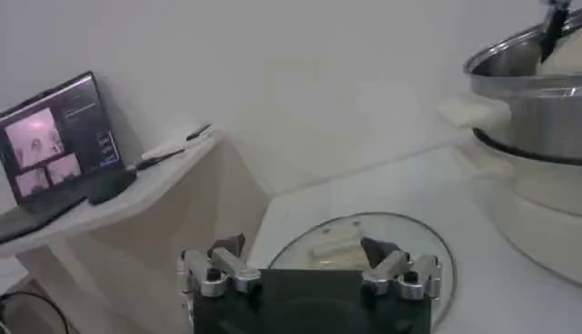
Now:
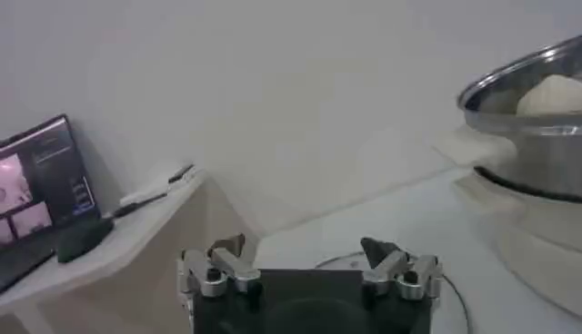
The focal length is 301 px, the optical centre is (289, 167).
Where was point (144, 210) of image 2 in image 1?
[163, 164]
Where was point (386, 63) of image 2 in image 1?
[404, 29]
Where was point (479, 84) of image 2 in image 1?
[490, 51]
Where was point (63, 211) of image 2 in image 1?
[91, 163]
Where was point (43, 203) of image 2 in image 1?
[73, 155]
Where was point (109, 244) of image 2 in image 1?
[132, 191]
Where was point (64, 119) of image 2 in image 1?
[90, 76]
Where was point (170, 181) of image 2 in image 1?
[188, 139]
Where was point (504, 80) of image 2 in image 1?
[516, 47]
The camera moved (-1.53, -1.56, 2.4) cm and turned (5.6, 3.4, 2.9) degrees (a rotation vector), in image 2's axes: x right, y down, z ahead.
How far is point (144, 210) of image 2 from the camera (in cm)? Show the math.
In image 1: (163, 164)
Lens distortion: small
With the camera's turn undone = (163, 164) rotated by (-5.6, -3.4, -2.9) degrees = (142, 201)
Parallax in y = 201 - 210 = -9 px, too small to triangulate
Estimated depth ≈ 58.2 cm
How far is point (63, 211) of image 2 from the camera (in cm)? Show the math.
In image 1: (91, 163)
Lens distortion: small
With the camera's turn undone = (91, 163) rotated by (-5.6, -3.4, -2.9) degrees = (64, 204)
Parallax in y = 204 - 211 = -7 px, too small to triangulate
Estimated depth ≈ 69.1 cm
